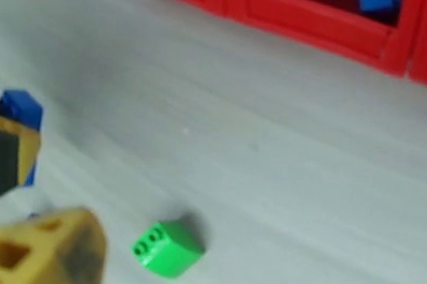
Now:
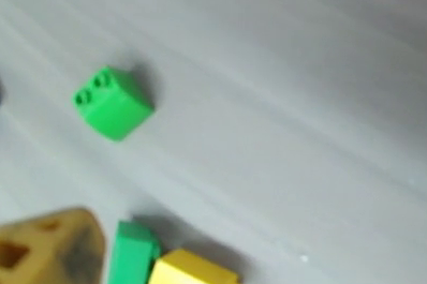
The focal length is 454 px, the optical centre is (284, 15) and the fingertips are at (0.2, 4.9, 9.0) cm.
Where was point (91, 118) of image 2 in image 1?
[150, 264]
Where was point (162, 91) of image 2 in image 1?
[210, 236]
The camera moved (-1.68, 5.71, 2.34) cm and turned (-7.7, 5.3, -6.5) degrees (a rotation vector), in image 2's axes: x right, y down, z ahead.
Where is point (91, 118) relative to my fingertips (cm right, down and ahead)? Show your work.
Match in image 1: (150, 264)
Lens distortion: too large to triangulate
Depth by eye ≈ 23.3 cm
Right of the camera ≈ -10.9 cm
Down from the camera ≈ 5.8 cm
From the fingertips = (right, down, depth) − fingertips = (-10.9, 5.8, 23.3) − (0.2, 4.9, 9.0) = (-11.1, 0.9, 14.3) cm
Would the fingertips close on that exact spot? no
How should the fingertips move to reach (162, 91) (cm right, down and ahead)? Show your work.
Match in image 1: (210, 236)
Lens distortion: too large to triangulate
Depth by eye ≈ 25.9 cm
Right of the camera ≈ -7.2 cm
Down from the camera ≈ 4.5 cm
From the fingertips = (right, down, depth) − fingertips = (-7.2, 4.5, 25.9) − (0.2, 4.9, 9.0) = (-7.4, -0.4, 16.9) cm
Would the fingertips close on that exact spot? no
